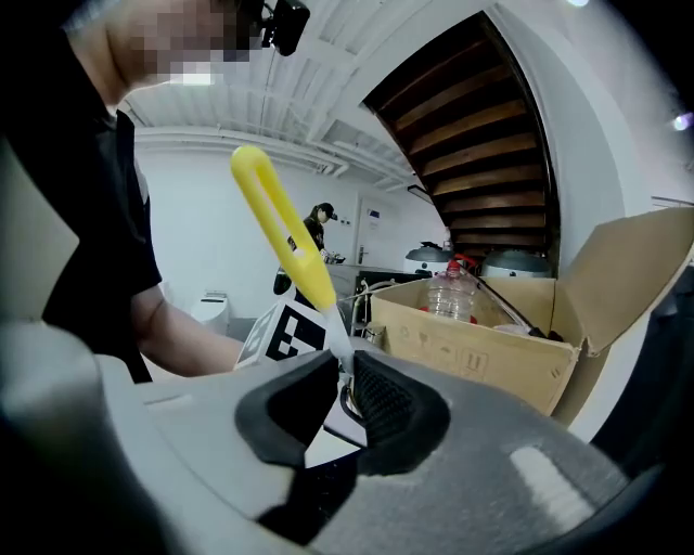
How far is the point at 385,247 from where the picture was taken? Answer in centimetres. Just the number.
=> 308.8
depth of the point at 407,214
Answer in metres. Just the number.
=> 3.206
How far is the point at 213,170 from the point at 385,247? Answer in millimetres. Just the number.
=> 3076
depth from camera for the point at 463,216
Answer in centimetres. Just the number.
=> 175.7
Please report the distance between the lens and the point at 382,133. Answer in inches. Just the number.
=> 58.4
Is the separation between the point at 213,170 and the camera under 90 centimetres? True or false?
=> false
